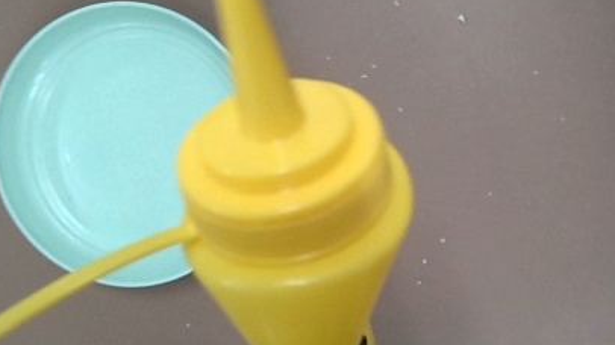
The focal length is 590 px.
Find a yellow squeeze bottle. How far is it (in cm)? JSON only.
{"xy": [297, 188], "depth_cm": 11.5}
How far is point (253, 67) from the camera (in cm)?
11.6
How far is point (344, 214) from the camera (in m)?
0.117
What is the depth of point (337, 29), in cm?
41.4
